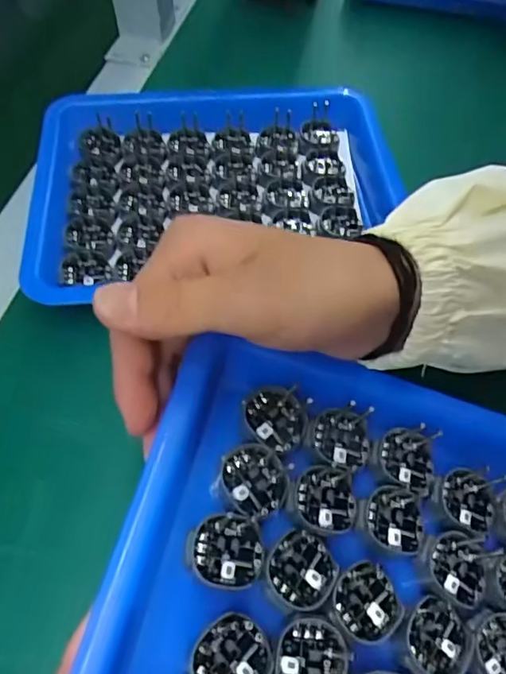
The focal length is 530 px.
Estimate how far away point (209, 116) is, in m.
0.312
